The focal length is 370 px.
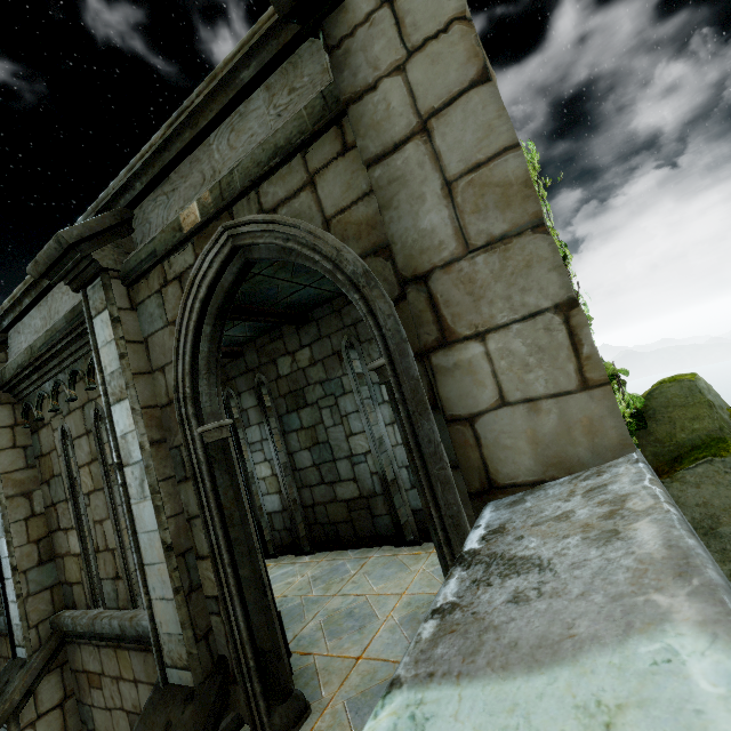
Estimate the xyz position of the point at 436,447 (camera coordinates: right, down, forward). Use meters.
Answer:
(0.41, 0.47, 2.11)

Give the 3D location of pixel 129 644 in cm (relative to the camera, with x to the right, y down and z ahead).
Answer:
(-278, 329, 430)

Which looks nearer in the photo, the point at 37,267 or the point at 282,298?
the point at 37,267

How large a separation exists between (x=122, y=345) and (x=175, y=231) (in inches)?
47.6

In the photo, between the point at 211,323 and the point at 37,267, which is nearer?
the point at 211,323

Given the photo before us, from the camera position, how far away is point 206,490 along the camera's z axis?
319cm

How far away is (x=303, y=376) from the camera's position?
6832mm

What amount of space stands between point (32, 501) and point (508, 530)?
22.6ft

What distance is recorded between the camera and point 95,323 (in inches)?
147

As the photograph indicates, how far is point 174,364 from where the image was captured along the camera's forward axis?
325cm

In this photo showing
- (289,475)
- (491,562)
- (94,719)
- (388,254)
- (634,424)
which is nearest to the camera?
(491,562)

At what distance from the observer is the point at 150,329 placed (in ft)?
11.7

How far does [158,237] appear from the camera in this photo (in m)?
3.33

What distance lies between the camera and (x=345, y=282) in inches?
94.8

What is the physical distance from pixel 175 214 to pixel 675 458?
5580 mm

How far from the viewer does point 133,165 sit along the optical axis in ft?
11.8

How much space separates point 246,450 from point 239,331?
273cm

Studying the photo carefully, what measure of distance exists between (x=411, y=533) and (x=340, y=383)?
282cm

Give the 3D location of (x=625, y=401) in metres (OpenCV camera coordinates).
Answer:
(2.67, 0.37, 3.76)

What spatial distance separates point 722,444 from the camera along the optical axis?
11.4 feet

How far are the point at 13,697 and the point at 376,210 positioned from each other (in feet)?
23.3

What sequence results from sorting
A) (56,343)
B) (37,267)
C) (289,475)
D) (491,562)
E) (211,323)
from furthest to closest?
(289,475), (56,343), (37,267), (211,323), (491,562)

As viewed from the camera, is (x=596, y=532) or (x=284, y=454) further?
(x=284, y=454)
